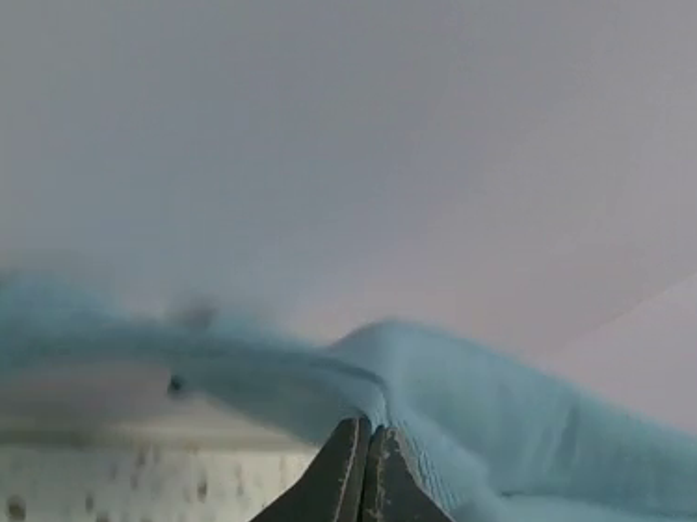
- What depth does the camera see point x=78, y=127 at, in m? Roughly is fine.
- About 0.36 m
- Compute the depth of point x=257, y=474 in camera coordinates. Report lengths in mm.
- About 735 mm
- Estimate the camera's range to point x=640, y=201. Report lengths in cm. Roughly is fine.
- About 60 cm
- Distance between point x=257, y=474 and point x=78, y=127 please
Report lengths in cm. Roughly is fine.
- About 47 cm
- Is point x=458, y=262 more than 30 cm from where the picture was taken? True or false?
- True
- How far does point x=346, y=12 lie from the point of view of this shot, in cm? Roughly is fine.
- About 35 cm
